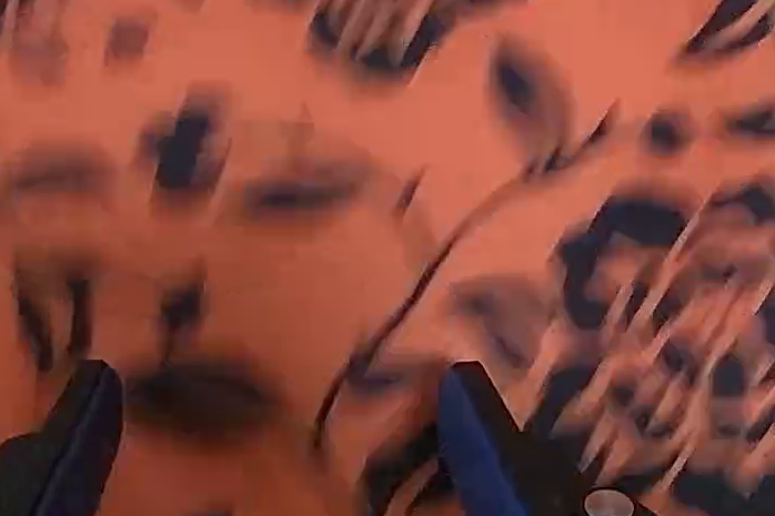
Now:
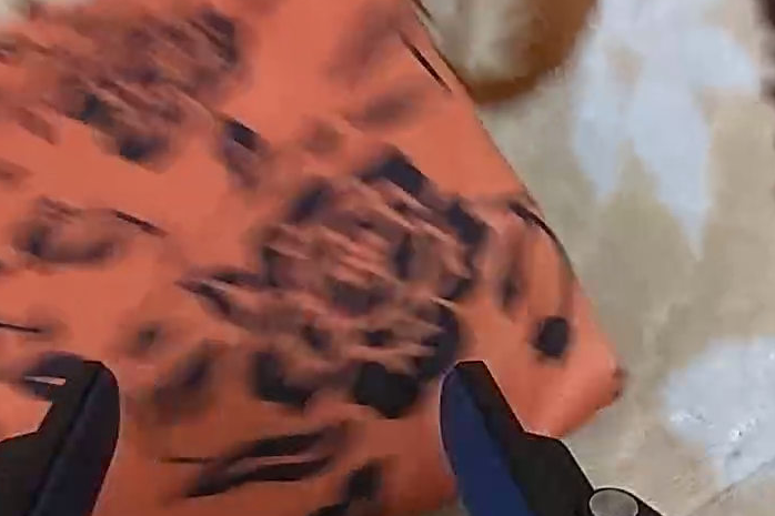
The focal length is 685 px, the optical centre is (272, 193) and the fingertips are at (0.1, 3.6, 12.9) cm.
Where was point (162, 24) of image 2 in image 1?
out of view
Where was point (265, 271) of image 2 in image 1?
[572, 300]
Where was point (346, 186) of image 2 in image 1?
[695, 209]
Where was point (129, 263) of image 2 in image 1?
[339, 230]
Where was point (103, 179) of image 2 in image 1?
[296, 89]
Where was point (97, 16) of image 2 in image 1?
out of view
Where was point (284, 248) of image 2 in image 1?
[604, 273]
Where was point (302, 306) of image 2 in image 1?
[627, 363]
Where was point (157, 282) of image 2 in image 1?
[387, 272]
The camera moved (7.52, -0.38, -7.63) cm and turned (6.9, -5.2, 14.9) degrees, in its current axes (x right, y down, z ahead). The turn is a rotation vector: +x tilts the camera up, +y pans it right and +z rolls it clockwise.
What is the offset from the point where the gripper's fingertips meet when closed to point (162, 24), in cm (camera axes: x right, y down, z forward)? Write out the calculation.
Same point in image 1: out of view, so can't triangulate
Estimated depth ≈ 26.7 cm
Right of the camera ≈ -4.4 cm
Down from the camera ≈ -6.8 cm
Offset = (right, down, depth) − fingertips = (-4.4, -6.8, 26.7) − (0.1, 3.6, 12.9) = (-4.5, -10.4, 13.8) cm
Is that point where the fingertips would close? no
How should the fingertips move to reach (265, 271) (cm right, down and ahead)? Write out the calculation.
Same point in image 1: (572, 300)
Lens distortion: large, but it has little effect on this depth
Without the rotation = (572, 300) rotated by (-6.9, 5.2, -14.9) degrees = (686, 297)
Parallax in x = 686 − 265 = 421 px
Pixels from centre = 686 − 272 = 414 px
Depth = (focal length × move right − pixels from centre × move ahead) / parallax = (685 × 7.52 − 414 × (-7.63)) / 421 = (5151.2 − (-3158.82)) / 421 = 8310.02 / 421 = 19.7 cm
Right of the camera = (x − centre x) × depth / focal length = (265 − 272) × 19.7 / 685 = -0.2 cm
Down from the camera = (y − centre y) × depth / focal length = (271 − 193) × 19.7 / 685 = 2.2 cm
Offset = (right, down, depth) − fingertips = (-0.2, 2.2, 19.7) − (0.1, 3.6, 12.9) = (-0.3, -1.4, 6.8) cm
Is that point where the fingertips would close? no
